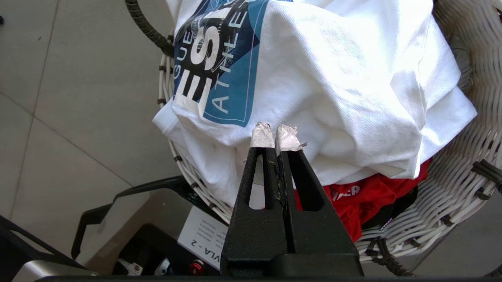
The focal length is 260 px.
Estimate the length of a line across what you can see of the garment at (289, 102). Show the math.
Real size: about 29.1 cm
Opposite edges: (168, 102), (469, 102)
Size in pixels = 469 - 168 = 301 px
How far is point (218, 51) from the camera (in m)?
0.213
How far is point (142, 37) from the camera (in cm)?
69.8
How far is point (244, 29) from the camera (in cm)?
18.7
